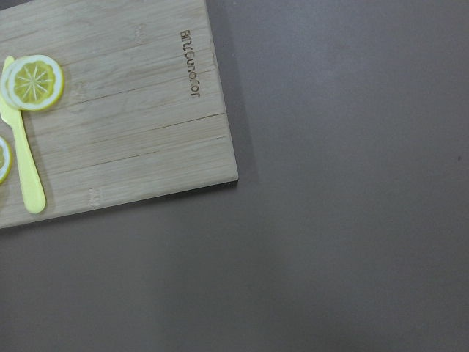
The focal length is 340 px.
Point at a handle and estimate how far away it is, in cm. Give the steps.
Position in the image: (31, 187)
Endpoints: (13, 123), (38, 213)
Size in the image = √((38 − 13)² + (213 − 123)²) = 93 px
Actual size ≈ 9.8 cm
Depth = focal length × actual size ÷ size in the image = 340 × 9.8 ÷ 93 = 35.8 cm
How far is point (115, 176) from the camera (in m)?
0.338
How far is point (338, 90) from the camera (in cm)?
32.8
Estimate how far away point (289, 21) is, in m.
0.343
